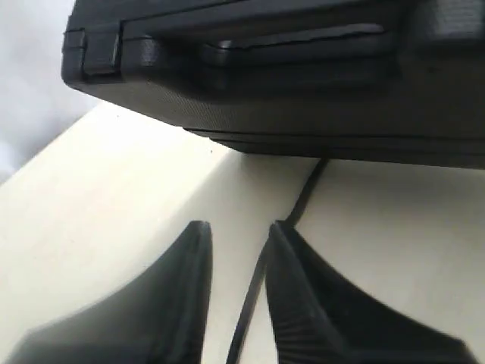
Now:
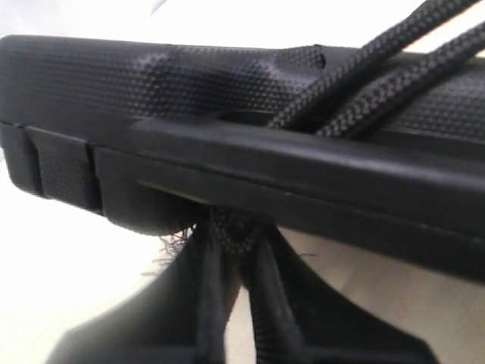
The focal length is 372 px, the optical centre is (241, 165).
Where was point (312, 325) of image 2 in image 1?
on the gripper
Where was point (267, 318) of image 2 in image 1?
on the gripper
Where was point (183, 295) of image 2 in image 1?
on the gripper
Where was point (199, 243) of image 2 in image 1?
on the gripper
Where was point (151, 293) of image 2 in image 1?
on the gripper
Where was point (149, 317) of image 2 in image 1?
on the gripper
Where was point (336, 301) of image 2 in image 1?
on the gripper
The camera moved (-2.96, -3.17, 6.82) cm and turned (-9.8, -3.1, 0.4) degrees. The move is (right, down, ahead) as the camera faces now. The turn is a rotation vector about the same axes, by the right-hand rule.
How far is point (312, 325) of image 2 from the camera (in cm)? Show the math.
In image 1: it moves with the camera, so can't triangulate
Depth by eye ≈ 6.1 cm
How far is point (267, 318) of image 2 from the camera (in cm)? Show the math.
In image 1: it moves with the camera, so can't triangulate
Depth by eye ≈ 8.6 cm
